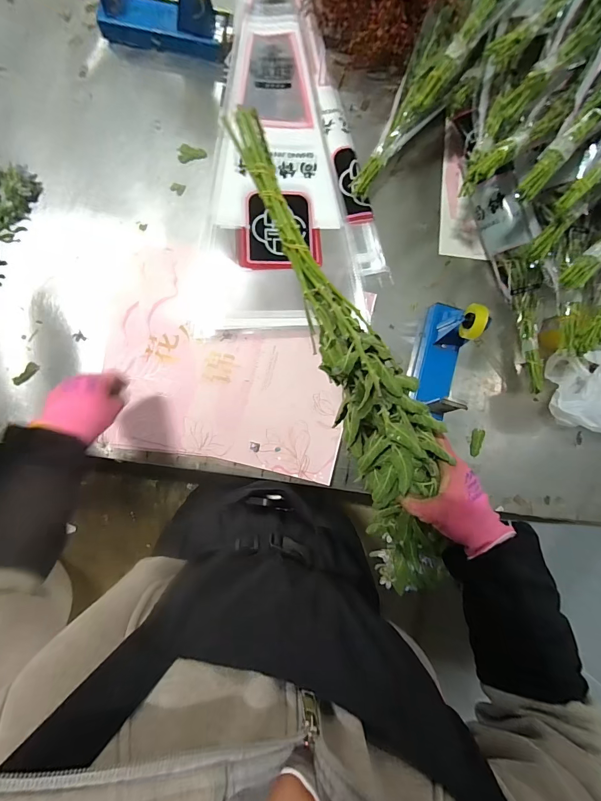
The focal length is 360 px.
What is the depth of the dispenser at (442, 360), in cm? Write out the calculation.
Edge pixels: (473, 303), (440, 420)
Actual span ≈ 19.9 cm
Apparent span = sqrt((473 - 440)^2 + (420 - 303)^2) = 122 px
Depth = focal length * actual span / apparent span = 360 * 19.9 / 122 = 58.7 cm
